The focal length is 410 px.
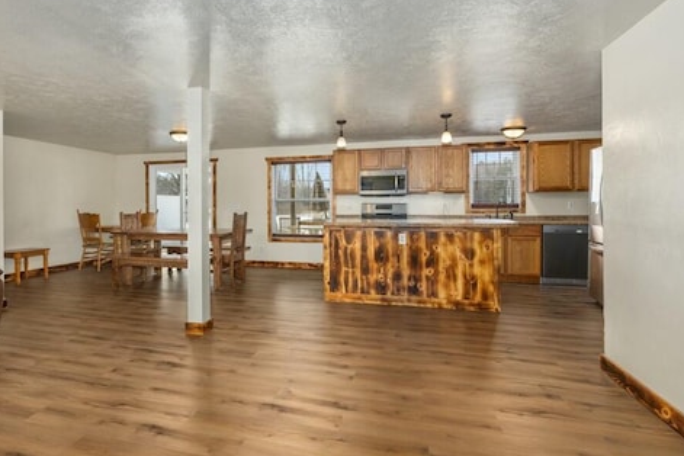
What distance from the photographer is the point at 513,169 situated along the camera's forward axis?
690 centimetres

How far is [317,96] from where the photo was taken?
4.15 meters

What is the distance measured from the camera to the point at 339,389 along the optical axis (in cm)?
262

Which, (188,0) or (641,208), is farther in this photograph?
(641,208)

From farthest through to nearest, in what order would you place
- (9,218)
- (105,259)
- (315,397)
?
(105,259), (9,218), (315,397)

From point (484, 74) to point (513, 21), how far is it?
43.2 inches

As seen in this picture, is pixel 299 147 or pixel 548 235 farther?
pixel 299 147

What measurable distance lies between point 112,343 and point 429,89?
368 centimetres

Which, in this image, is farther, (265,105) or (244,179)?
(244,179)

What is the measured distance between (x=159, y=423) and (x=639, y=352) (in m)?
2.83

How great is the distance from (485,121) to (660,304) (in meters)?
3.61

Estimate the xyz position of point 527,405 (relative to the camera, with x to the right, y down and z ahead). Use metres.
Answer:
(1.04, 1.01, 2.54)

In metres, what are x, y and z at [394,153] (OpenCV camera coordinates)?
(0.84, -1.26, 6.92)

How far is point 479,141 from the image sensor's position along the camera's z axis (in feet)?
22.4

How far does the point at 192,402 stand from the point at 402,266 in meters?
3.03

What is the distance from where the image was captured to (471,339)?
373 cm

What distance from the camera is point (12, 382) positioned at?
2.51 m

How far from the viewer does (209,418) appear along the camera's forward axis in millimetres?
2193

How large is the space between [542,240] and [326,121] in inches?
141

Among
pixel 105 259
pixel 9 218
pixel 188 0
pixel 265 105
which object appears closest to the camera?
pixel 188 0

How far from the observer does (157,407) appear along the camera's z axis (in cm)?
229

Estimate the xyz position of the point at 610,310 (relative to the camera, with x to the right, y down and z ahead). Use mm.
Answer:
(1843, 561, 3119)

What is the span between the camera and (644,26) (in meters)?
2.61
